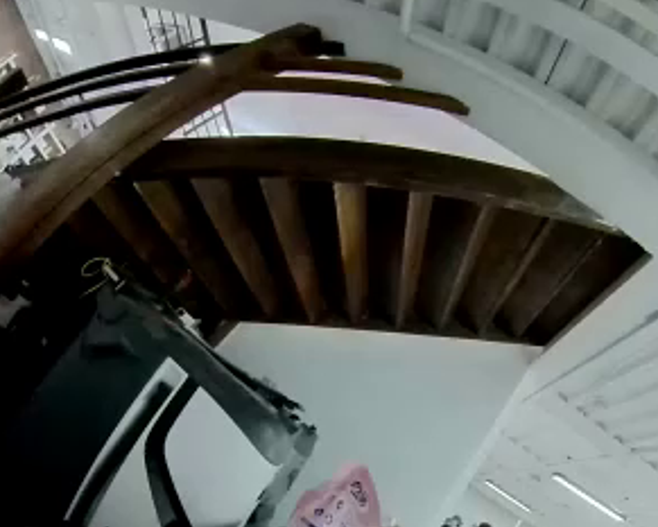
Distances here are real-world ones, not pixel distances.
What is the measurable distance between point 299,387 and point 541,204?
5.672 ft

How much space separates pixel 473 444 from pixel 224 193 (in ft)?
6.347

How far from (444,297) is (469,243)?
498mm

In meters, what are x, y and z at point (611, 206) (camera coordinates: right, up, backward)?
(1.020, 0.300, -1.047)

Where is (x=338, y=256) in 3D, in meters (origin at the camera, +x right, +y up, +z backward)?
(0.045, 0.035, -1.837)

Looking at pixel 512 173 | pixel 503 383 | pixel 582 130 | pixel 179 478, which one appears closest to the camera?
pixel 179 478

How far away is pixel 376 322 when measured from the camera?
2.263 meters

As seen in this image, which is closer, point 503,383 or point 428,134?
point 428,134

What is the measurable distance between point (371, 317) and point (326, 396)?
59.7 cm

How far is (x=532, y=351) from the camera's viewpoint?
2005 millimetres

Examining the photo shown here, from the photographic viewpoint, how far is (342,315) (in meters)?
2.332

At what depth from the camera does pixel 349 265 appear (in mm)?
1780

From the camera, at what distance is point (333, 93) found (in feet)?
4.823

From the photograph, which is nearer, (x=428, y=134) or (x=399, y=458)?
(x=428, y=134)

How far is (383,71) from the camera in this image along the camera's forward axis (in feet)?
5.049

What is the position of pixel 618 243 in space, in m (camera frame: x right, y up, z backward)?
(1.277, 0.193, -1.237)

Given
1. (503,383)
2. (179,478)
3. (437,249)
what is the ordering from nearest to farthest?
(179,478)
(437,249)
(503,383)

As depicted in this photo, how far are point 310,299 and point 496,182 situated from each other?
1287 mm

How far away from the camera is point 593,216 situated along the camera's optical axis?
3.647ft

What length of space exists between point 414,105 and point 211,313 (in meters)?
1.785

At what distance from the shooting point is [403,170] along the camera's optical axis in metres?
1.274

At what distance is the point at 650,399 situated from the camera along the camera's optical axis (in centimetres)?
149.1

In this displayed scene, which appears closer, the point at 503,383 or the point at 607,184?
the point at 607,184
